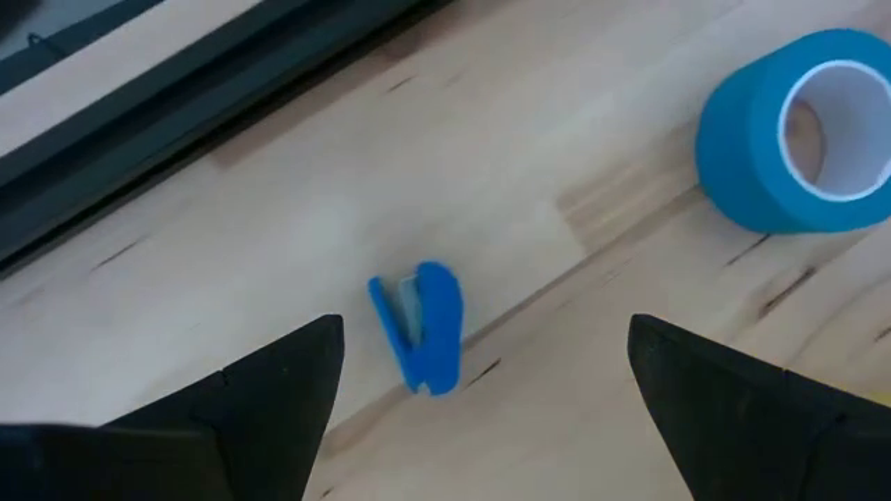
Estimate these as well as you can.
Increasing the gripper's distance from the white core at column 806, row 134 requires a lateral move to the left.
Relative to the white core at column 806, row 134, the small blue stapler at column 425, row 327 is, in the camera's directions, 13.4 cm to the left, 6.4 cm down and 2.8 cm back.
